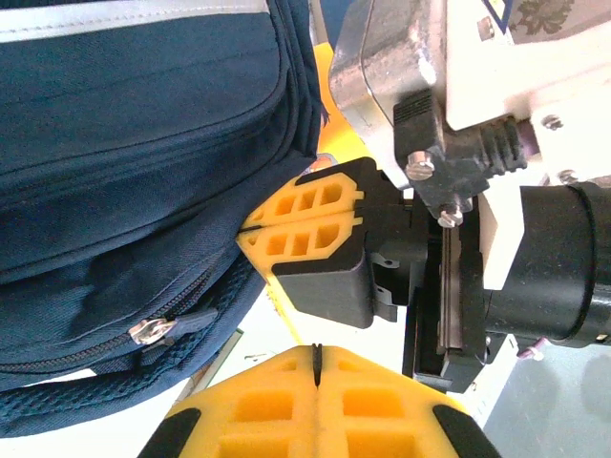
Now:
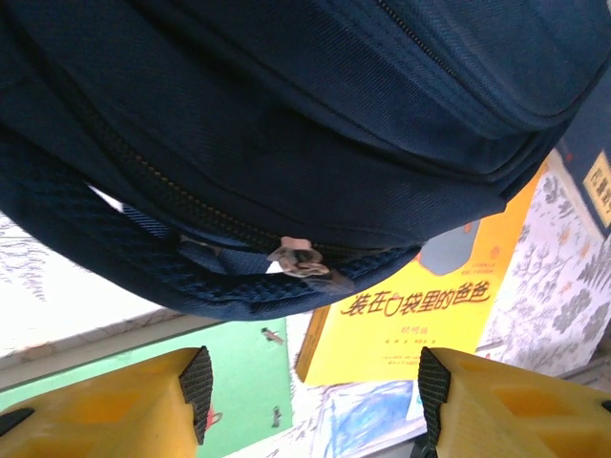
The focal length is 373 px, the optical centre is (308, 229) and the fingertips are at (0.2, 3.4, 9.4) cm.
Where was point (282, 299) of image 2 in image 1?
[193, 347]
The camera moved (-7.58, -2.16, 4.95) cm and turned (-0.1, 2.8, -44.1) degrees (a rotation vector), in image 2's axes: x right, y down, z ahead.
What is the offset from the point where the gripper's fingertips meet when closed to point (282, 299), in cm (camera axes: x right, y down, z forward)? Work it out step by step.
Same point in image 1: (193, 347)
Lens distortion: small
Corrected for the turn = (193, 347) rotated by (0.1, -2.8, 44.1) degrees = (124, 226)
Shift in x = 124 - 282 = -158 px
Pixels from centre = 124 - 308 = -184 px
Depth = (focal length × move right - pixels from centre × move ahead) / shift = (373 × (-7.58) - (-184) × 4.95) / (-158) = (-2827.34 - (-910.8)) / (-158) = -1916.54 / (-158) = 12.1 cm
Right of the camera = (x - centre x) × depth / focal length = (282 - 308) × 12.1 / 373 = -0.8 cm
Down from the camera = (y - centre y) × depth / focal length = (299 - 229) × 12.1 / 373 = 2.3 cm
Offset = (right, down, depth) - fingertips = (-0.8, 2.3, 12.1) - (0.2, 3.4, 9.4) = (-1.0, -1.1, 2.7) cm
If I closed now, would that point be between the fingertips? no
